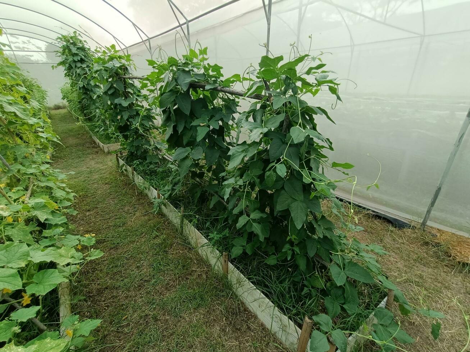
[INFO] the climbing vine near x=195, y=113 / the horizontal wooden pole near x=214, y=88 distance: 1.6 ft
[INFO] the climbing vine near x=195, y=113 distance to camera: 10.7 ft
